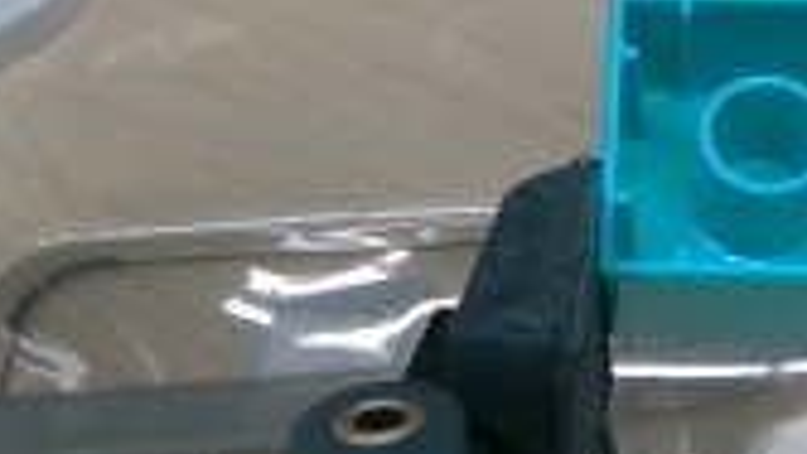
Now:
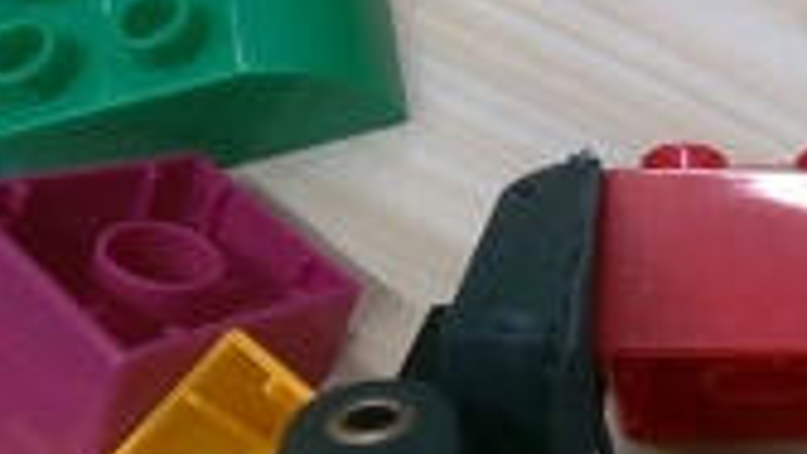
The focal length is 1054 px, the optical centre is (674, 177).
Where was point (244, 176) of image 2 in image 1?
out of view
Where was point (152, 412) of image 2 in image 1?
out of view
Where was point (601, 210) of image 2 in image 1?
on the gripper
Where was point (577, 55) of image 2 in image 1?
out of view
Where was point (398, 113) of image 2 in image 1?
out of view
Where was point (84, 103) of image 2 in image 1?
out of view
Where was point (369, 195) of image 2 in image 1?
out of view
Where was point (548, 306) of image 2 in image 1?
on the gripper
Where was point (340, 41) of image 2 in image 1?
out of view
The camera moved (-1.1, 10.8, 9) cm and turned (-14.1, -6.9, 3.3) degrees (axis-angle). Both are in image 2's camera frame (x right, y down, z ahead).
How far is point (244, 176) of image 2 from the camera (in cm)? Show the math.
Same point in image 1: out of view, so can't triangulate
Depth by eye ≈ 14.3 cm
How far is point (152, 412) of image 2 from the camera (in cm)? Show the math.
Same point in image 1: out of view, so can't triangulate
Depth by eye ≈ 10.1 cm
